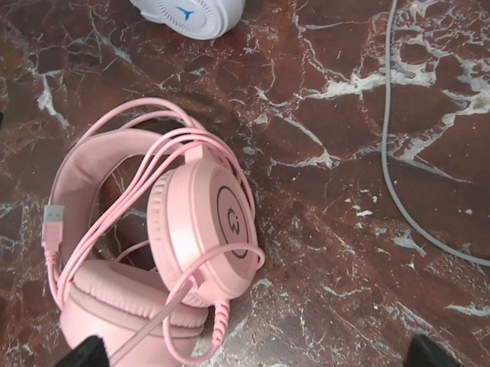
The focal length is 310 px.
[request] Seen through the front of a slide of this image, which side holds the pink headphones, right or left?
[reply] Left.
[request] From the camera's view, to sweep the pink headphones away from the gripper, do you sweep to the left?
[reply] Yes.
